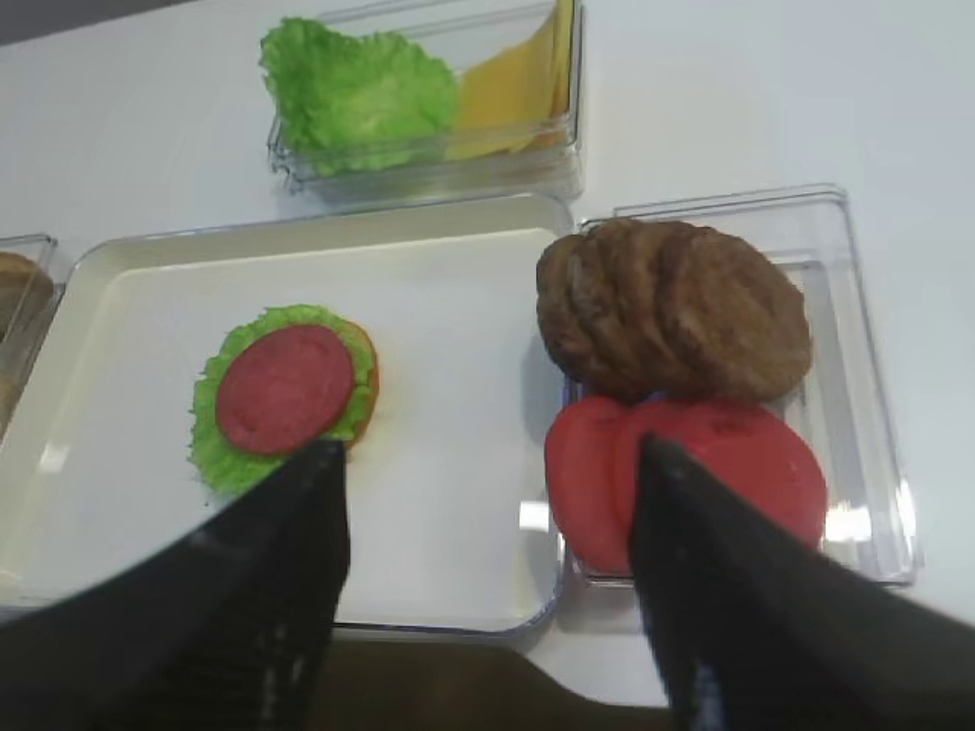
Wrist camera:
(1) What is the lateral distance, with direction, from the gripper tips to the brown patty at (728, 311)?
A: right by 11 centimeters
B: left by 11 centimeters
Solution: A
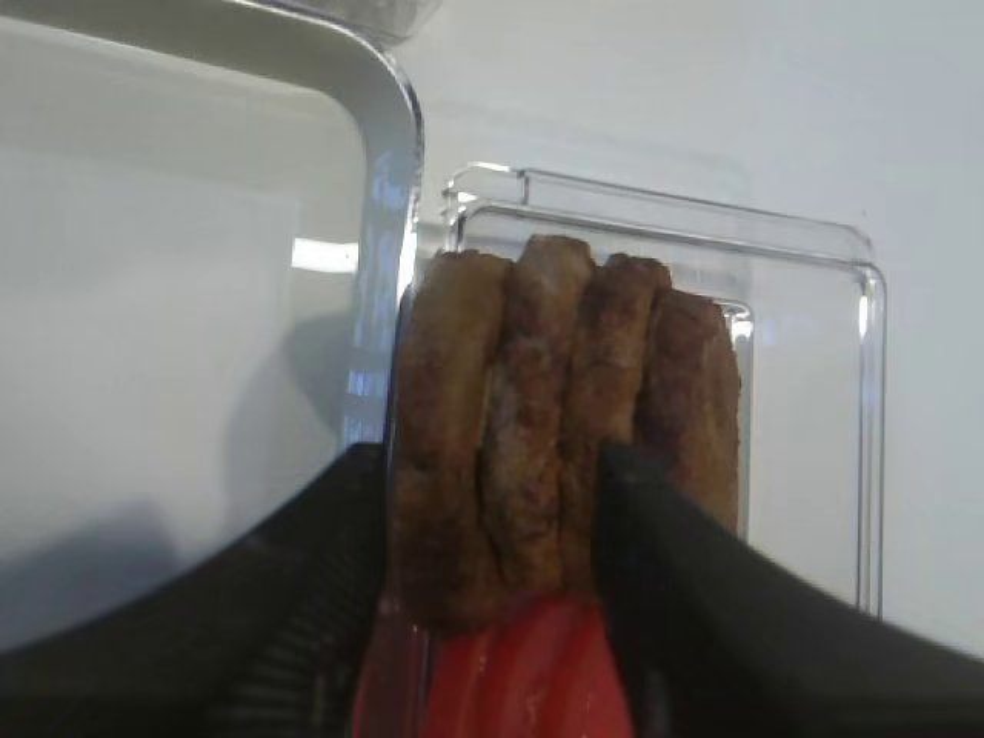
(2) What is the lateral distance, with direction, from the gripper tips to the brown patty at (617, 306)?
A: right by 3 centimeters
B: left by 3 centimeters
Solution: A
